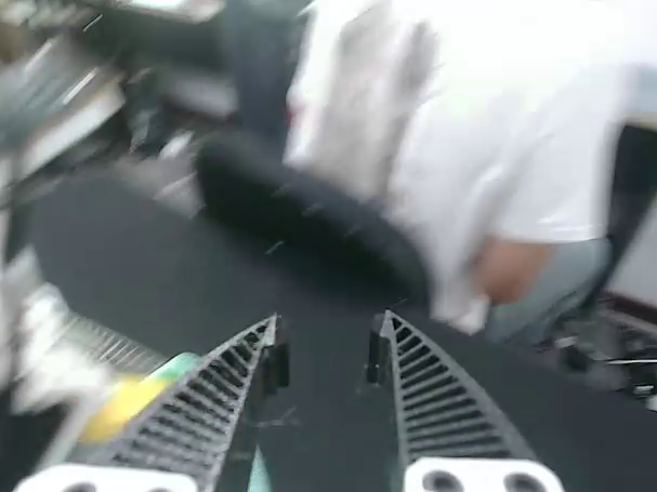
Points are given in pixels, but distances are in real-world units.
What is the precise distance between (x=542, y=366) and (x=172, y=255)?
41.2 centimetres

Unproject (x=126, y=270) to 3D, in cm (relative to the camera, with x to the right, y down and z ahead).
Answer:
(-22.4, 2.8, 54.3)

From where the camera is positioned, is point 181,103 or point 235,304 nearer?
point 235,304

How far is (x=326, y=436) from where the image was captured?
15.92 inches

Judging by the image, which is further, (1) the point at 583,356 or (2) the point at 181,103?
(2) the point at 181,103

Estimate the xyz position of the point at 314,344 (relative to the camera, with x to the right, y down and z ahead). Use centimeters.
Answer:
(-1.4, 9.6, 48.1)

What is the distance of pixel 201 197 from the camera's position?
65.1 cm

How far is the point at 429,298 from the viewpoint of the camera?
1.793 ft

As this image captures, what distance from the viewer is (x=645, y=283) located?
56.60 inches

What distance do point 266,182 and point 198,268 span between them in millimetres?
126

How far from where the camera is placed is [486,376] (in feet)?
1.529

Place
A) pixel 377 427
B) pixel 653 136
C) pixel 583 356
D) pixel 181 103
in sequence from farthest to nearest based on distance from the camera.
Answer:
pixel 181 103, pixel 583 356, pixel 653 136, pixel 377 427

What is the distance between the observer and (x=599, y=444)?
0.418m

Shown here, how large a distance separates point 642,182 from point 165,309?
3.687ft

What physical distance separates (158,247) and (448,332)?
34.4 centimetres

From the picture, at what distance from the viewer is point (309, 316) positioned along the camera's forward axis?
0.511 metres

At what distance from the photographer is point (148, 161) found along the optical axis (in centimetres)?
234.5

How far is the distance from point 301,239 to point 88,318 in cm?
24.2

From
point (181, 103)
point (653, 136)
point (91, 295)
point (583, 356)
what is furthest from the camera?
point (181, 103)

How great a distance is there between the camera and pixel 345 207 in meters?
0.536

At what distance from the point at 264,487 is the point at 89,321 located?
0.243 metres

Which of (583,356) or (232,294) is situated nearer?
(232,294)

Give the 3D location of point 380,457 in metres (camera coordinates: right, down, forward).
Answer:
(0.041, 0.168, 0.394)
